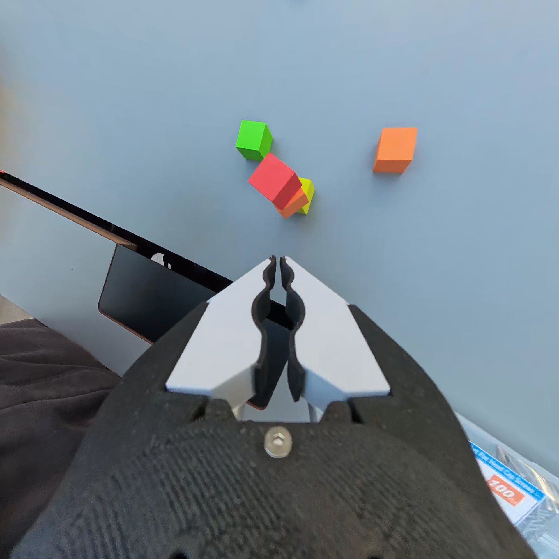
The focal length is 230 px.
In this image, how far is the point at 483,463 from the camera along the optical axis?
181 millimetres

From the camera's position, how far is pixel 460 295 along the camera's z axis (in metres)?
0.20

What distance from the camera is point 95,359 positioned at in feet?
1.03

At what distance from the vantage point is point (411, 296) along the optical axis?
0.21m

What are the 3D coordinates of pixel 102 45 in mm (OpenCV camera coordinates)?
(-224, -296, 296)

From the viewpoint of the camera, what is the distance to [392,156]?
0.618ft

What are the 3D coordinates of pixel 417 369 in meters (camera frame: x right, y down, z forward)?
(0.041, 0.027, 0.070)

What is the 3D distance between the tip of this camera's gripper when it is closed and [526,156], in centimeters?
21.3

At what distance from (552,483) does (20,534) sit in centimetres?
38.7

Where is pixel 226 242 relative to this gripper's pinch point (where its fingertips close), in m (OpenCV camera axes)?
(-0.058, -0.026, 0.105)

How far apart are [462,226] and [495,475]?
196mm

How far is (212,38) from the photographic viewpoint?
0.26 m

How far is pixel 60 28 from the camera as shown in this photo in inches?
12.39

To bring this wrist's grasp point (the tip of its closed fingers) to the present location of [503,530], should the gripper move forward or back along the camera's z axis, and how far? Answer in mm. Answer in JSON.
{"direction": "back", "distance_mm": 111}

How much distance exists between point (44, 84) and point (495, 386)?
2.073 ft

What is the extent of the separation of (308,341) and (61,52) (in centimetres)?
50.5

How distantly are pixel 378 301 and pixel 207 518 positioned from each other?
0.21m

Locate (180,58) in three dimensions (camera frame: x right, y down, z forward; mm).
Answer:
(-112, -252, 267)

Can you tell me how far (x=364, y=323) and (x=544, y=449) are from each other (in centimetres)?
23.4

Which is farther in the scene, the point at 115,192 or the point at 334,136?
the point at 115,192

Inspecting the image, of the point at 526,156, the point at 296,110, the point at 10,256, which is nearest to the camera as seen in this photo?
the point at 526,156

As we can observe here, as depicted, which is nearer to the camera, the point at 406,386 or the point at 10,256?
the point at 406,386

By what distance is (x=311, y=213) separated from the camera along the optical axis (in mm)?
232

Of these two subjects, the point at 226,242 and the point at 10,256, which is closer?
the point at 226,242

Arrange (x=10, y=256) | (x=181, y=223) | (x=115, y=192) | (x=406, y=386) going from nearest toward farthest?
1. (x=406, y=386)
2. (x=181, y=223)
3. (x=115, y=192)
4. (x=10, y=256)

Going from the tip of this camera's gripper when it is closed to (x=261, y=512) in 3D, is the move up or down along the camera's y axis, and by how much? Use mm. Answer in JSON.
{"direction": "down", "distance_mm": 55}

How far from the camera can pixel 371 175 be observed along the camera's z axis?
0.22 metres
